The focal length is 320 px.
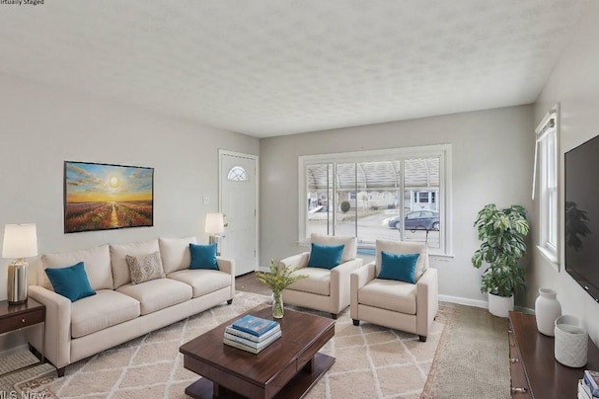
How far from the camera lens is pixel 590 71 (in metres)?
1.96

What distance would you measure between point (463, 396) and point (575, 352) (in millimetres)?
981

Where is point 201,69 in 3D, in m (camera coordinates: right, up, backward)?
(-0.90, 1.20, -2.99)

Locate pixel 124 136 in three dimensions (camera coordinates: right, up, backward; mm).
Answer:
(-2190, 788, -4100)

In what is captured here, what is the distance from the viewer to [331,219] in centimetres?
567

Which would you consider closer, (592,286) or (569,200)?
(592,286)

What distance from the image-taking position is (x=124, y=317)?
123 inches

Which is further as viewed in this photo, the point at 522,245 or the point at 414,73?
the point at 522,245

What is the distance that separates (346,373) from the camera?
107 inches

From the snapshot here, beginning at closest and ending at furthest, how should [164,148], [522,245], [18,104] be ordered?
[18,104]
[522,245]
[164,148]

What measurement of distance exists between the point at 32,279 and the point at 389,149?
4652 millimetres

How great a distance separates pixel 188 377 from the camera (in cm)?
270

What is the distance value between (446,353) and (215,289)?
2706 millimetres

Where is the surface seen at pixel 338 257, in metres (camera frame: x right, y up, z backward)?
(0.54, -0.79, -4.41)

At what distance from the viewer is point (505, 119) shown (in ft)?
13.6

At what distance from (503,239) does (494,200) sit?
0.66 metres

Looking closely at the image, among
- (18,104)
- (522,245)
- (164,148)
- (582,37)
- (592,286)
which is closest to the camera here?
(592,286)

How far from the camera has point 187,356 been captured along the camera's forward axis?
2.36m

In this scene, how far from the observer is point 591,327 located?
1898mm

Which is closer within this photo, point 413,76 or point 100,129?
point 413,76

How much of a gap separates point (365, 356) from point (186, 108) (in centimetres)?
359

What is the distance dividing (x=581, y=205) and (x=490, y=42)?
138 cm

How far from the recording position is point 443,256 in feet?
14.9
